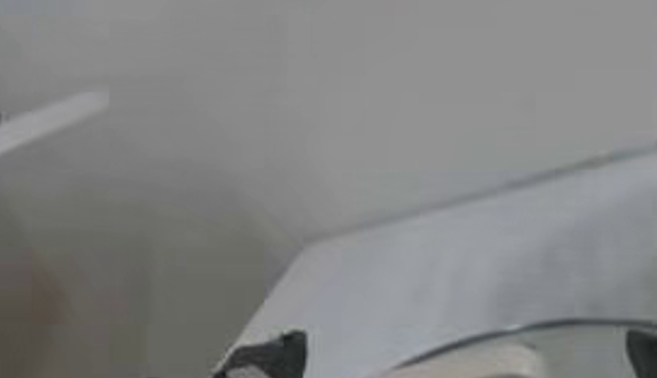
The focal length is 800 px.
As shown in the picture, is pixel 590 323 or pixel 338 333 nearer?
pixel 590 323

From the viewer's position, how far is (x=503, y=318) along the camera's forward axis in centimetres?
50.4

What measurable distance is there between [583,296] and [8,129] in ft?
1.417

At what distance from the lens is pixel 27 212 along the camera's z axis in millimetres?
893

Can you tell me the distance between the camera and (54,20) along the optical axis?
2.654ft

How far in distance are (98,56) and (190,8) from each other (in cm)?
11.2

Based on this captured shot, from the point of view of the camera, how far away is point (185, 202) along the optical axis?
32.88 inches

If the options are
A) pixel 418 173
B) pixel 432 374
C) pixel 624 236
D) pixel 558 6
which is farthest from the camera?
pixel 418 173

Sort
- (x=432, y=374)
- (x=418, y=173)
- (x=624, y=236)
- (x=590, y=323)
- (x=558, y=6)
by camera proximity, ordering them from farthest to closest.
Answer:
(x=418, y=173), (x=558, y=6), (x=624, y=236), (x=590, y=323), (x=432, y=374)

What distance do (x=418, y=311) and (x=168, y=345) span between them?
1.384 ft

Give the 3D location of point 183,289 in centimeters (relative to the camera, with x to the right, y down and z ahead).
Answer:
(-15.0, 10.5, 87.1)

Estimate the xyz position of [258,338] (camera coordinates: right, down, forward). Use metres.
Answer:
(-0.052, 0.114, 0.631)

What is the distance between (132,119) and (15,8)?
15.6cm

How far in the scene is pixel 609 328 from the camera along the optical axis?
437 millimetres

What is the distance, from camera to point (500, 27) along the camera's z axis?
689 millimetres

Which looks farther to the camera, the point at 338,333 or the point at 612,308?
the point at 338,333

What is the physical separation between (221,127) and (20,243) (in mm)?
280

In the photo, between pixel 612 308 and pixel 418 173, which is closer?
pixel 612 308

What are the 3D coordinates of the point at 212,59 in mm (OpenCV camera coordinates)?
(-108, -125, 776)

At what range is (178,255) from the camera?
33.82 inches

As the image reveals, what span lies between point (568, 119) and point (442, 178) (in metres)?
0.130

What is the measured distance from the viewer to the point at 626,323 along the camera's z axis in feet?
1.423

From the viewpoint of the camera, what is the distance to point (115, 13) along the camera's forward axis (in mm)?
789
